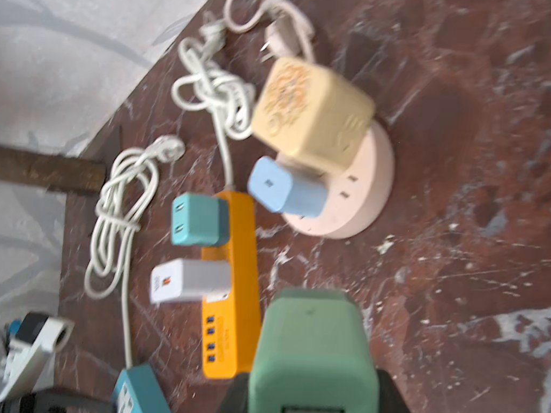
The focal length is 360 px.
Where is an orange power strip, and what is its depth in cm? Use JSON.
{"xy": [231, 318], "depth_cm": 32.2}
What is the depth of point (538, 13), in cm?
22.8
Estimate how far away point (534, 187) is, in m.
0.213
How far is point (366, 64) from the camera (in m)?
0.312
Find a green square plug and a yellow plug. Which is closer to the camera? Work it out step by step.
Green square plug: pixel (199, 226), depth ~ 31.9 cm
Yellow plug: pixel (314, 113), depth ~ 22.3 cm
Compare the depths: 22.3 < 31.9
Answer: yellow plug
